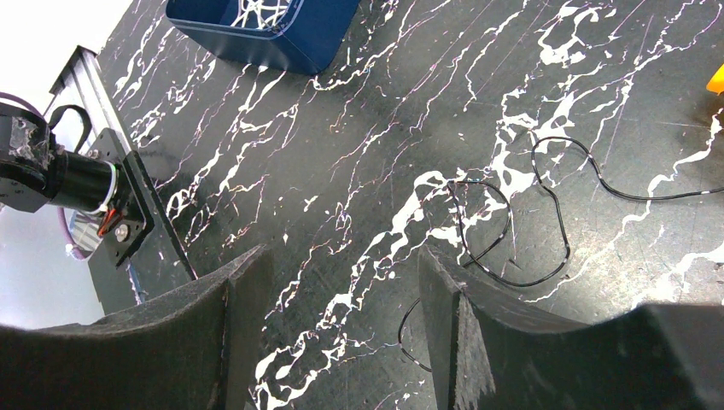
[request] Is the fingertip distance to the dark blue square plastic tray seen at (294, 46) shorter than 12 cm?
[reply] Nope.
